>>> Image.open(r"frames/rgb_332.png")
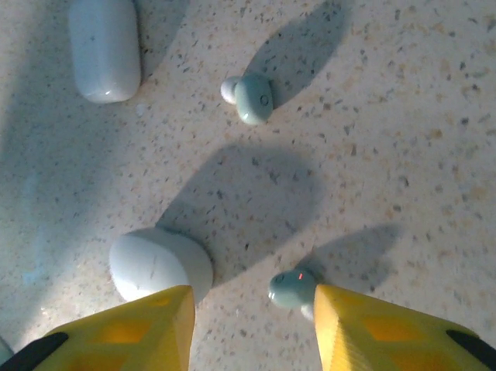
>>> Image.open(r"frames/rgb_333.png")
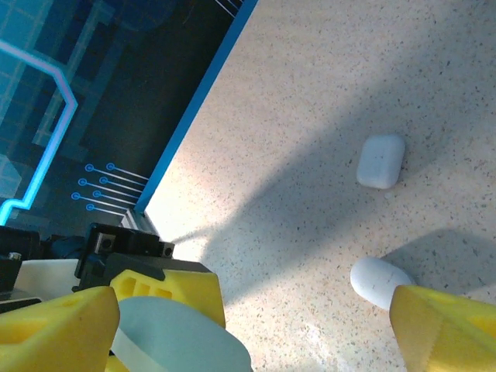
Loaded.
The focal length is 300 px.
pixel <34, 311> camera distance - 7.4cm
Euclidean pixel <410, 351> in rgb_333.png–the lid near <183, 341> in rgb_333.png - 6.9cm
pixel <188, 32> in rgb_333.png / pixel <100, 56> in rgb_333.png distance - 18.8cm
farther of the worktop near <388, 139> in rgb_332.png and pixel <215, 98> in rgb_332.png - pixel <215, 98> in rgb_332.png
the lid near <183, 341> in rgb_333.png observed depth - 10.1cm
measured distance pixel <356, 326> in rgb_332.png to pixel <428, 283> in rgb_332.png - 6.5cm
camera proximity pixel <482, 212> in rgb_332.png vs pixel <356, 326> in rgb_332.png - pixel <356, 326> in rgb_332.png
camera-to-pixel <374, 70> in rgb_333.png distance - 37.9cm
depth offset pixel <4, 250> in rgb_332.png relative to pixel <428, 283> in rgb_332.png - 18.0cm
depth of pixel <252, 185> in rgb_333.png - 47.3cm
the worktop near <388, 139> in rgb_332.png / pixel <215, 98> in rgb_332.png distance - 8.2cm
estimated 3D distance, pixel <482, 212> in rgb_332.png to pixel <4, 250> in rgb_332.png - 37.5cm
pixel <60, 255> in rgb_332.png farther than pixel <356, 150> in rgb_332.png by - 12.1cm
